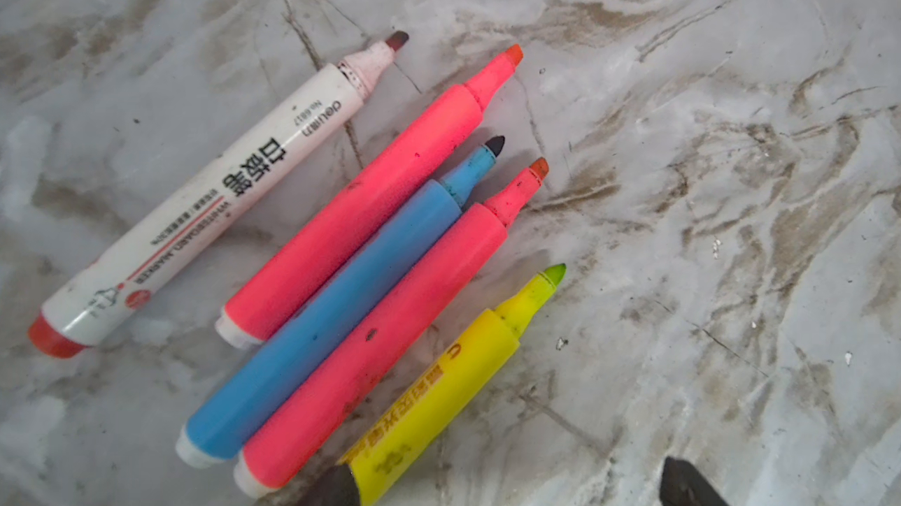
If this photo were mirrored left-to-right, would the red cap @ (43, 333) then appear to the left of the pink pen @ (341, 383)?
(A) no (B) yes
A

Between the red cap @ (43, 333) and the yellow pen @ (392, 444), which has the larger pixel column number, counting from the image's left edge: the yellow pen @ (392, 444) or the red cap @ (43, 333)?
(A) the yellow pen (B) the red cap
A

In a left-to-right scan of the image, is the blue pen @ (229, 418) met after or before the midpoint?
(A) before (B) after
A

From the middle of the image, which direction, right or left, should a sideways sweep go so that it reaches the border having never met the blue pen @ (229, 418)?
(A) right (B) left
A

